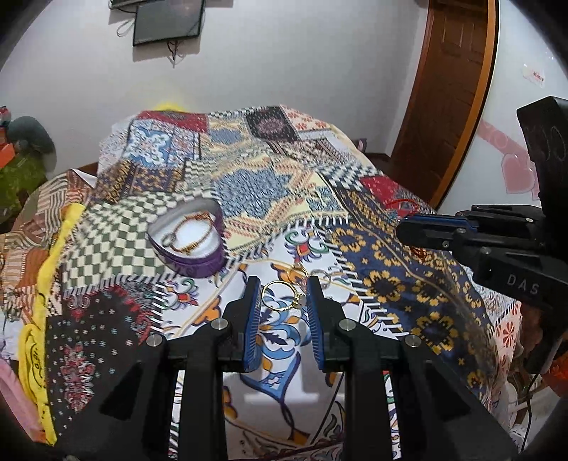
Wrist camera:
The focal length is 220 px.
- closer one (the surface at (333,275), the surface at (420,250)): surface at (333,275)
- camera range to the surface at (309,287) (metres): 0.109
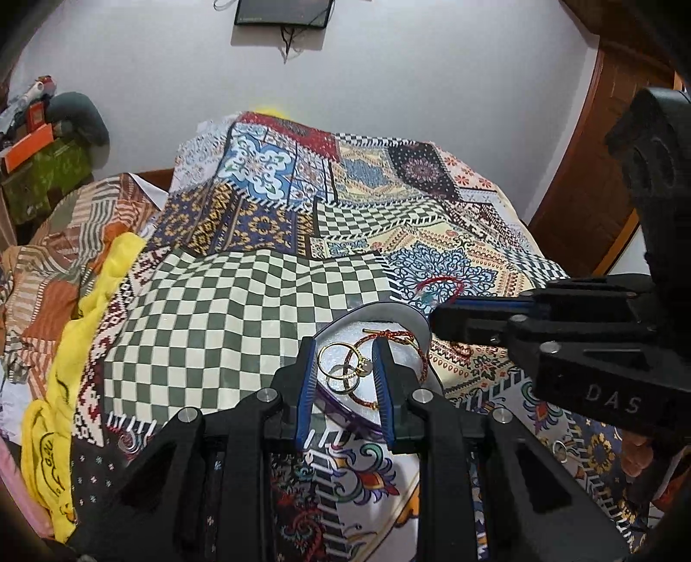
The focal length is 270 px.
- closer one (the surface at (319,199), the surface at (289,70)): surface at (319,199)
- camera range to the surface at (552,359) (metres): 0.061
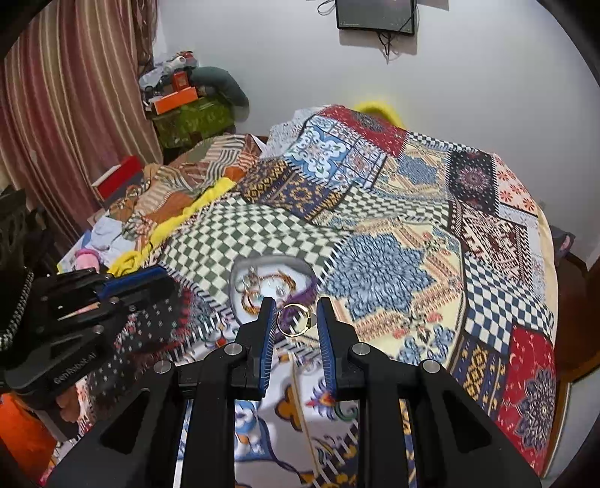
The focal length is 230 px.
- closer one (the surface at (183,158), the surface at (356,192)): surface at (356,192)
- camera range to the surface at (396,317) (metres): 0.211
